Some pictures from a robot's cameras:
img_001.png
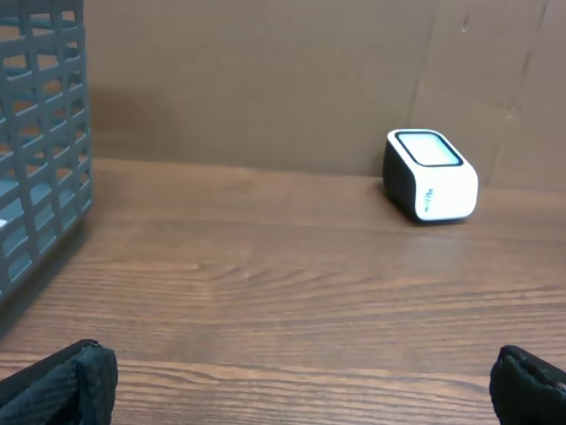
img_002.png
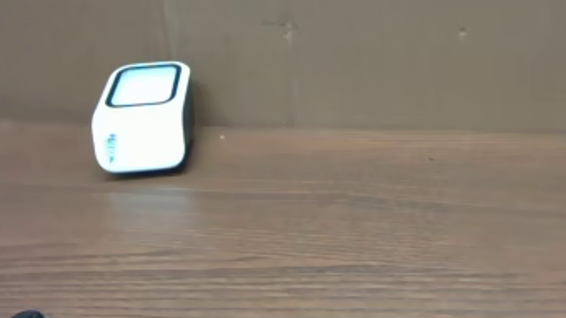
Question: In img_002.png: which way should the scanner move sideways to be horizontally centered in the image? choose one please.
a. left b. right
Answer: b

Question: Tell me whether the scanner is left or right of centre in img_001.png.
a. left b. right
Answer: b

